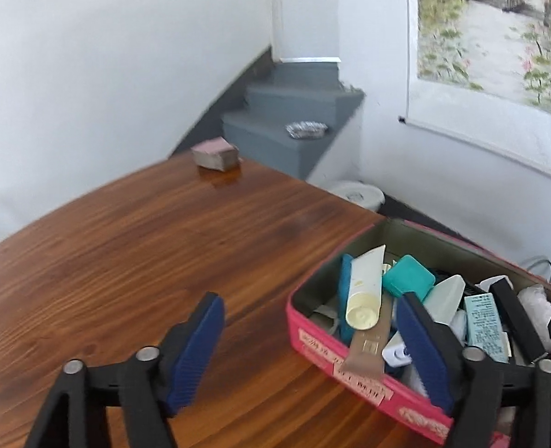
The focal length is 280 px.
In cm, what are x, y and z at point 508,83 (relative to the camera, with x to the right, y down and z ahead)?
(82.1, -51.7, 67.1)

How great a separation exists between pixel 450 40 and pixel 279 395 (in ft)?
4.075

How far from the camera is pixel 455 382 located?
0.184 feet

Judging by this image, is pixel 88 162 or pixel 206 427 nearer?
pixel 206 427

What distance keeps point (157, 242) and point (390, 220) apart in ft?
1.109

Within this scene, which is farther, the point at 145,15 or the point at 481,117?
the point at 145,15

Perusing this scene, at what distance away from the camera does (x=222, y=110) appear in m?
1.917

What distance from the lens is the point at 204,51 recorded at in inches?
64.34

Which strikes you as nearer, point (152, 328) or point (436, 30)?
point (152, 328)

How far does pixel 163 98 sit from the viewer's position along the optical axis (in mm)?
1646

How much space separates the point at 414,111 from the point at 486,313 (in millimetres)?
1194

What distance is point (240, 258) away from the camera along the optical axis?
372mm

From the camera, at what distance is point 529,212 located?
2.569 ft

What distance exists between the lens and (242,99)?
195.8 cm

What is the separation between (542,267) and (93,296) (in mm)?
1416

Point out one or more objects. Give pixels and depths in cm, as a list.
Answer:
- cream tube (366,288): 19.7 cm
- pink box (422,417): 14.3 cm
- small pink-topped block (215,154): 60.9 cm
- wooden table (138,265): 37.9 cm
- light blue carton (486,325): 15.1 cm
- black bar (518,320): 14.4 cm

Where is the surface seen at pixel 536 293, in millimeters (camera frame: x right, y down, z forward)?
(242, 67, 175)

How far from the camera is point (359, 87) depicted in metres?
1.333
